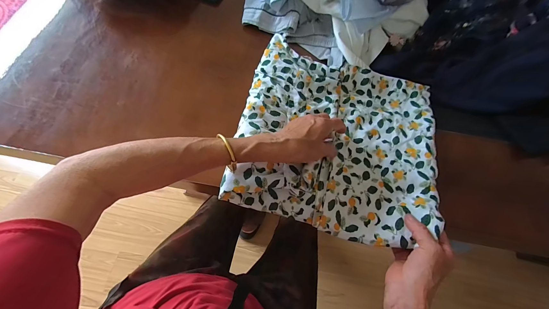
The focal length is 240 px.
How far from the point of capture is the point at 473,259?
125.5 centimetres

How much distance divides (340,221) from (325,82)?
250 mm

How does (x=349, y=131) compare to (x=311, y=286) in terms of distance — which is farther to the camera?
(x=311, y=286)

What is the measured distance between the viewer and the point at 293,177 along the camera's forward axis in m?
0.36

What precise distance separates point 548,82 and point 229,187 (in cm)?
57.9

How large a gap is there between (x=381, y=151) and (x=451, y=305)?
4.994 feet

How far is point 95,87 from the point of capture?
44.4 cm

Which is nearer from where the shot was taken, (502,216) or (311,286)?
(502,216)

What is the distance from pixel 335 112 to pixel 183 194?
2.728ft

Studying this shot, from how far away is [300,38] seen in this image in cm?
52.5

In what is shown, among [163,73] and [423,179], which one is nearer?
[423,179]

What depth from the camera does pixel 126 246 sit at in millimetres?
977

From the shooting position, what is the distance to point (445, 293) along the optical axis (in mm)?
1396

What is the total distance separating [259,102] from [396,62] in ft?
1.04

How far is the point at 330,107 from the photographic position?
441mm

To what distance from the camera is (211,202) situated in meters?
0.58

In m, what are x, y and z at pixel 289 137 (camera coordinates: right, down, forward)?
(0.020, -0.023, 0.328)

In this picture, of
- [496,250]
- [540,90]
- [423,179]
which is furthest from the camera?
[496,250]

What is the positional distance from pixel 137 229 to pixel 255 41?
0.89 m

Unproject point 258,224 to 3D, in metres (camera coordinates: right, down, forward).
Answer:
(-0.062, 0.269, 0.936)

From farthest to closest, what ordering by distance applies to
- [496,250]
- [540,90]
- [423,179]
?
[496,250], [540,90], [423,179]

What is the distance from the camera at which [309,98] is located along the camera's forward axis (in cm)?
44.2

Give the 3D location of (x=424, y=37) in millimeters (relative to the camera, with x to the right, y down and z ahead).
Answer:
(317, -246, 515)
